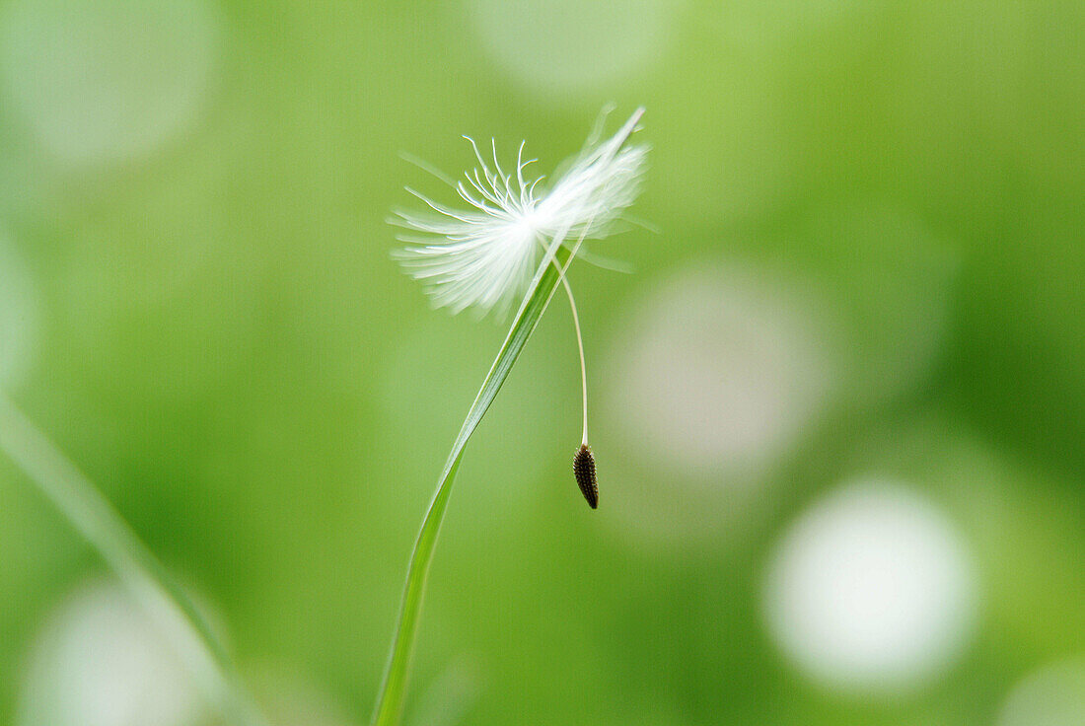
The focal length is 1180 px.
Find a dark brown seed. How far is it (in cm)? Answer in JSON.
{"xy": [586, 474], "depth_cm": 5.4}
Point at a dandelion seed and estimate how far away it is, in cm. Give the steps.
Location: (520, 236)
Edge pixels: (462, 311), (640, 108)
Size in the image = √((640 − 462)² + (311 − 108)²) = 270 px
True size ≈ 1.5 cm
Distance from the camera = focal length × true size ÷ size in the image = 1180 × 1.5 ÷ 270 = 6.6 cm
